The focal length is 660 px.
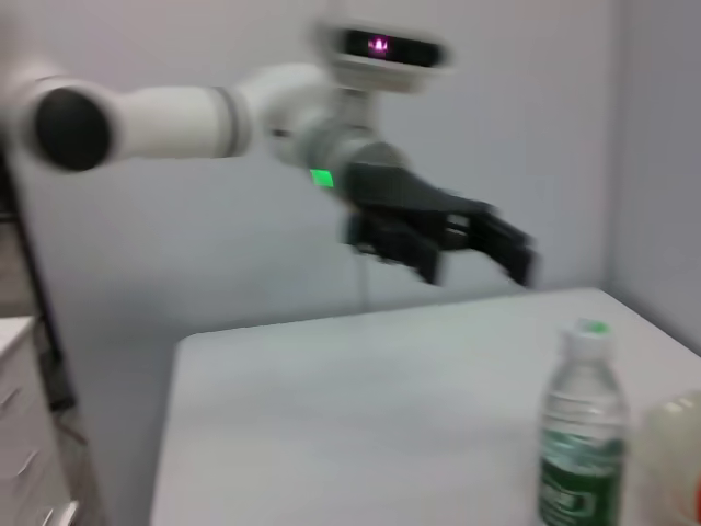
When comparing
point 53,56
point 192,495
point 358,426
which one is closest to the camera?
point 192,495

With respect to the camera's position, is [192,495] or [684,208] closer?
[192,495]

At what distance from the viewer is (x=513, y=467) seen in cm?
58.4

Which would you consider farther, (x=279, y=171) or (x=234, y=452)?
(x=279, y=171)

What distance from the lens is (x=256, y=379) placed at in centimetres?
74.8

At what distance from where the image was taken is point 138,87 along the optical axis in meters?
0.778

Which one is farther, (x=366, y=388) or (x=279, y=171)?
(x=279, y=171)

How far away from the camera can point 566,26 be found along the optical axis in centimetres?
84.8

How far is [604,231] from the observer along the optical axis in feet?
3.126

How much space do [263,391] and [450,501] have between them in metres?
0.259

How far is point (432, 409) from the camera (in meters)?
0.677

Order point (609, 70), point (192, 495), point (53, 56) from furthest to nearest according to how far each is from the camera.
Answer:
point (609, 70) > point (53, 56) > point (192, 495)

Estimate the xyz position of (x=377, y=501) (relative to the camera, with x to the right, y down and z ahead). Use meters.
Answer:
(0.016, 0.195, 0.548)

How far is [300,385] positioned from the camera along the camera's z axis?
73.3cm

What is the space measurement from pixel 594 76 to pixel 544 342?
0.357 meters

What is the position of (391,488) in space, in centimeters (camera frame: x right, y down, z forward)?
(2.8, 18.9, 56.3)

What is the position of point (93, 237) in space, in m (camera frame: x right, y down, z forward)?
(-0.330, -0.034, 0.835)

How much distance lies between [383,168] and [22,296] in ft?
8.661

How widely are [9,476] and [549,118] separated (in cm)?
114.8

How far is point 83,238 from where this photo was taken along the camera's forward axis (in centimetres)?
83.3

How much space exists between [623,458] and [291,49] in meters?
0.577

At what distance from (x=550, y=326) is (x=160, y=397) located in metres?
0.537

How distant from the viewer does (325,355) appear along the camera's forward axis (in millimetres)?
797
